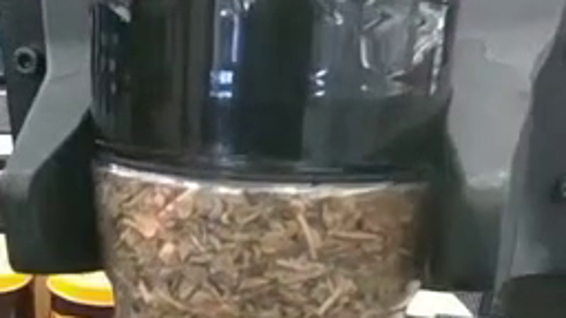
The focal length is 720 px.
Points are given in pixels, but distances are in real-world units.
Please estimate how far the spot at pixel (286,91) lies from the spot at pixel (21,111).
about 8.5 cm

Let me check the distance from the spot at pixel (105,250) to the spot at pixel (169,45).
about 2.6 cm

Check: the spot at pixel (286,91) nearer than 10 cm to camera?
yes

